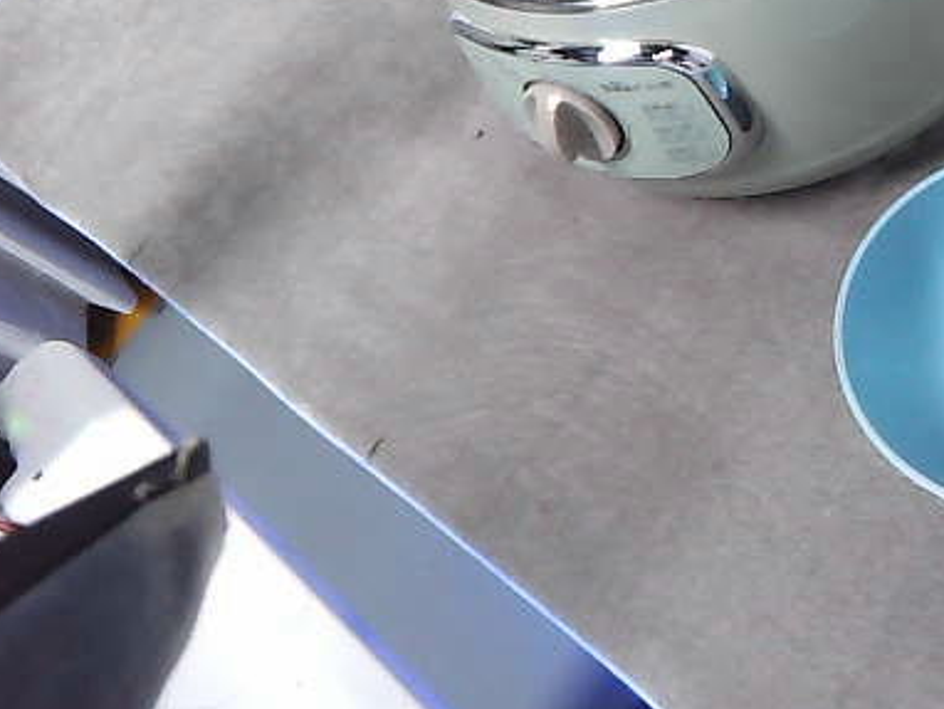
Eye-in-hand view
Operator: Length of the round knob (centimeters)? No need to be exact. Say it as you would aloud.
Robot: Four centimetres
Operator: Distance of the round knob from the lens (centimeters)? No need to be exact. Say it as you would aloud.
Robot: Thirty-nine centimetres
